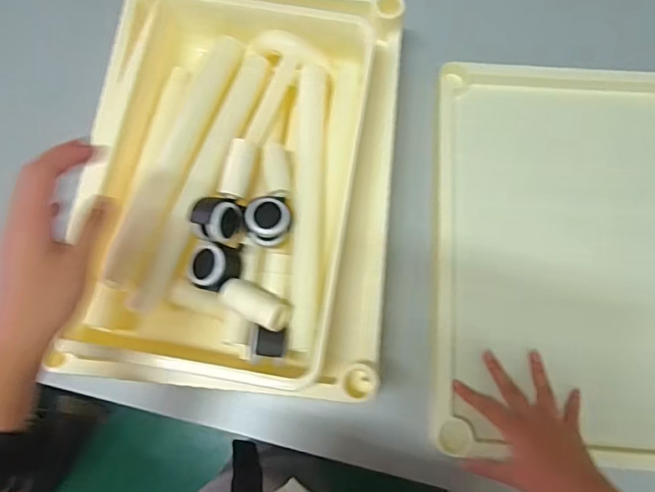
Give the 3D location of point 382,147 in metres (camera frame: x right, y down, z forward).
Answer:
(0.063, -0.114, 0.584)

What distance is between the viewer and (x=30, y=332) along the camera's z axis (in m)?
0.34

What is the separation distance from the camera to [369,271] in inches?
22.07

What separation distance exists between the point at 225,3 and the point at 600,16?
3.641 feet

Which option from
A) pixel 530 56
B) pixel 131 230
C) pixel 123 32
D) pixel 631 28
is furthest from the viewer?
pixel 530 56

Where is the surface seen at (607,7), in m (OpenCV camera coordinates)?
(0.707, -0.603, 1.259)

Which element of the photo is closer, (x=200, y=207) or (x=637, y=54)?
(x=200, y=207)

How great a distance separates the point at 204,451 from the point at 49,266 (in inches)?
37.25

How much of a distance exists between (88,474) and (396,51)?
3.374 feet

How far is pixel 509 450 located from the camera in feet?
1.70

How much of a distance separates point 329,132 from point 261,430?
37.0 cm

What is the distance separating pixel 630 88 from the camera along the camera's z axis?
0.65 metres

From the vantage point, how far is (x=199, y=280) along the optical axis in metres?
0.48

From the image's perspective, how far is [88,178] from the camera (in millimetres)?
555

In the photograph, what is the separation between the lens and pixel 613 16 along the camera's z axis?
1260 millimetres

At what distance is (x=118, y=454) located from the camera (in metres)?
1.11

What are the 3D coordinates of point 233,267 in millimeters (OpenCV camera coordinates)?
(-92, 21, 501)

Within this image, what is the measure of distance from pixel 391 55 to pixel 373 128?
0.10 meters

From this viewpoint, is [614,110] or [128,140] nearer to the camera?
[128,140]

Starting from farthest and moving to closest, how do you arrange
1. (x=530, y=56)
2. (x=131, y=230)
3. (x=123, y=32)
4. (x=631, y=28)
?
(x=530, y=56) → (x=631, y=28) → (x=123, y=32) → (x=131, y=230)

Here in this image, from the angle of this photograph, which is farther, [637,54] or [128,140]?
[637,54]

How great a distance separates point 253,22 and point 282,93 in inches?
5.04

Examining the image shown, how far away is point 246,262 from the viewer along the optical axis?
1.663 feet
